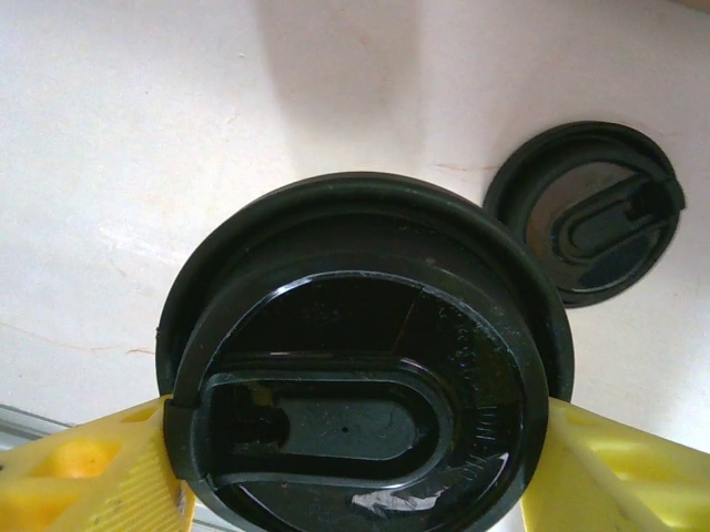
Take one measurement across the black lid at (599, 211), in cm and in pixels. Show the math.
Physical size ≈ 8.3 cm
Edges: (536, 136), (649, 269)
Size in the image = √((649 − 536)² + (269 − 136)²) = 175 px
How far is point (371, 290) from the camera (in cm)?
7.6
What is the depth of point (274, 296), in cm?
7.6
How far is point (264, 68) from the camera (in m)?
0.188
